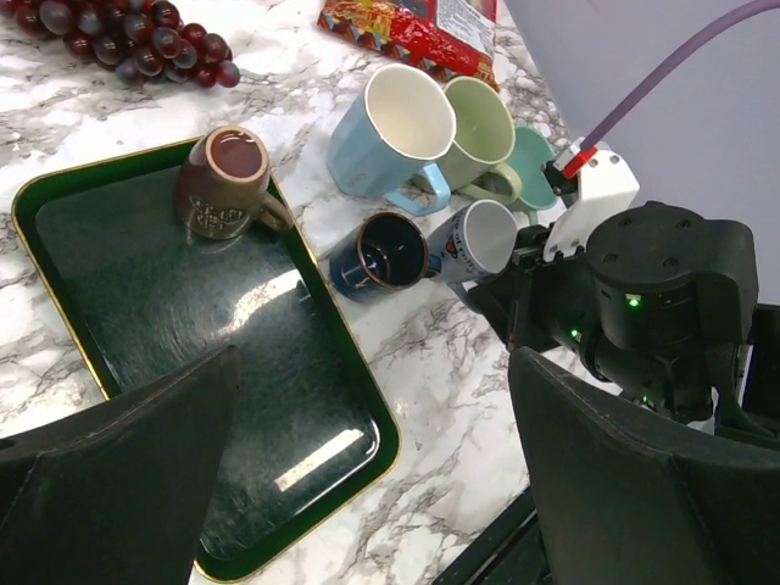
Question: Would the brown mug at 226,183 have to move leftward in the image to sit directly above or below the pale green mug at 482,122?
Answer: no

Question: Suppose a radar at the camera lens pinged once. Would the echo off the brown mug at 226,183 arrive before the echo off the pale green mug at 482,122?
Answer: yes

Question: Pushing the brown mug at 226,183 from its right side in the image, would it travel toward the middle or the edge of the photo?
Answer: the edge

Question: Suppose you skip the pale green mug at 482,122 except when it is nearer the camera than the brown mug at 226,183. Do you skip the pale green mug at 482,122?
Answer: yes

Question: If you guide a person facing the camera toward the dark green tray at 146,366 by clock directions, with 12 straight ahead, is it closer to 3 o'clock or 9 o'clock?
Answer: 3 o'clock

